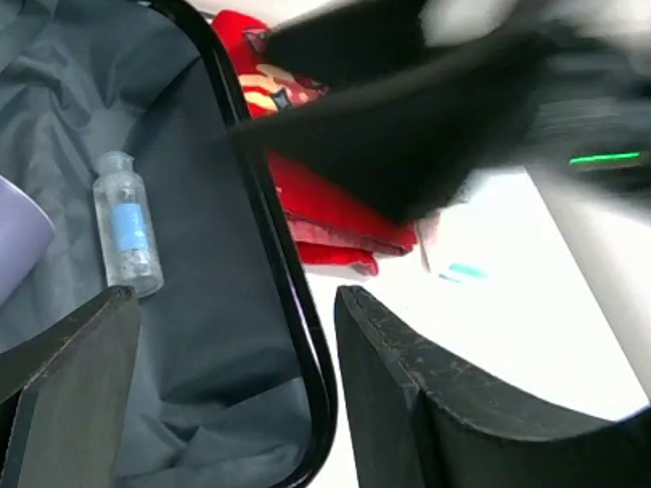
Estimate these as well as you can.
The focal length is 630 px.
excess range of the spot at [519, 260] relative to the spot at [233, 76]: 33.8 centimeters.
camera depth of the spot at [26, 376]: 8.7 centimeters.
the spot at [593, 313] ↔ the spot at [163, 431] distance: 64.7 centimeters.
